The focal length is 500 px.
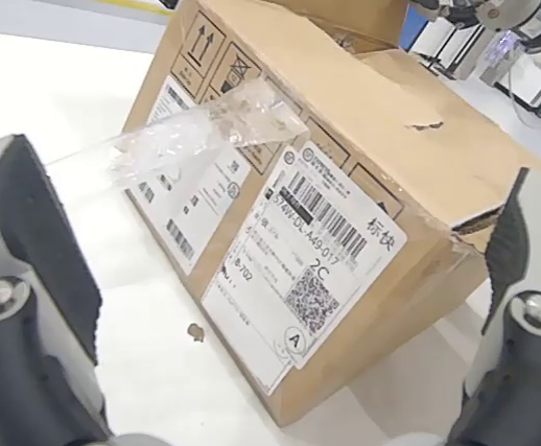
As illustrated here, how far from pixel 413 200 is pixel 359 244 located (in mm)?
39

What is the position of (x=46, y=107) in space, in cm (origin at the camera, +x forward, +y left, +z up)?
(42.1, 19.4, 10.0)

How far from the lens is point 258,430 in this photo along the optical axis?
30.7 cm

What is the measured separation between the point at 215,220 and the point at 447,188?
0.471 ft

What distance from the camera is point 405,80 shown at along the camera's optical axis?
46.2 centimetres

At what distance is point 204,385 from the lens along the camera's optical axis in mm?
309

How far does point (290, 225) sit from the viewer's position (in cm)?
28.6

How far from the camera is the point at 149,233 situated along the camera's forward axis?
37.7 centimetres

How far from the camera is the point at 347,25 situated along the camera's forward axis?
461 mm

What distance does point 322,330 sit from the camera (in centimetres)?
28.4

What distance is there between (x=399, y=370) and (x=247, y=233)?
0.614 feet

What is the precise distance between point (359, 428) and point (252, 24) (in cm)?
27.5

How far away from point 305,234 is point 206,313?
0.102 m

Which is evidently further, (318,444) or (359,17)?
(359,17)

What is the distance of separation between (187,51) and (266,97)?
0.087 meters

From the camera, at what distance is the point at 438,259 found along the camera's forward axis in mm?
242

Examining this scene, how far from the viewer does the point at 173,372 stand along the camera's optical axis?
12.02 inches

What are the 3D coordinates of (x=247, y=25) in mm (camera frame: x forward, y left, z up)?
(310, 15, 128)

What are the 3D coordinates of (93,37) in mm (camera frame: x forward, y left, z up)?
(1960, 727, 759)
